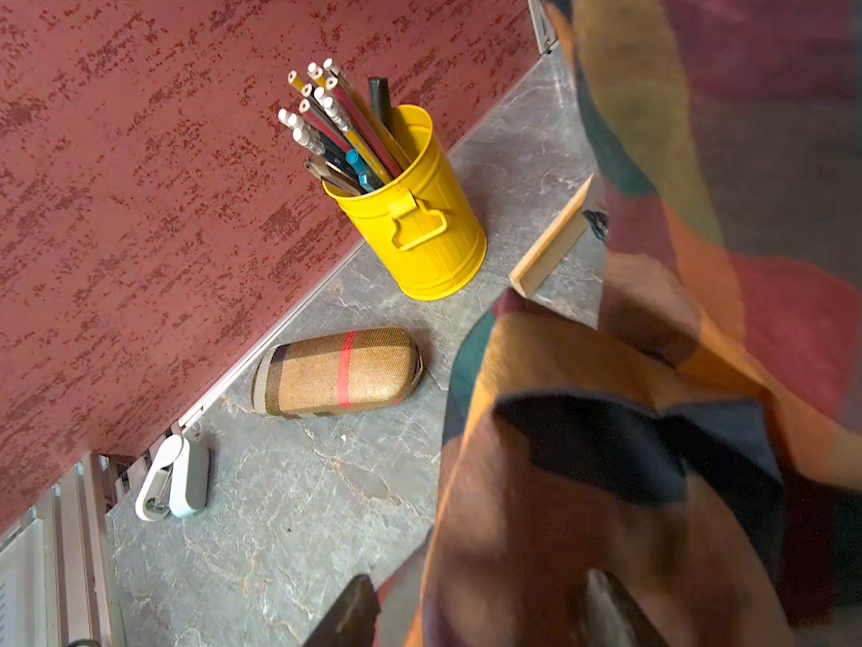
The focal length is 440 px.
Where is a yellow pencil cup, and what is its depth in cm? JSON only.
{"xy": [416, 222], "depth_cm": 31.9}
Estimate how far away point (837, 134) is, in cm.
7.6
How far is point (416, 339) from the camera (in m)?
0.374
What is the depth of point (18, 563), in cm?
42.9
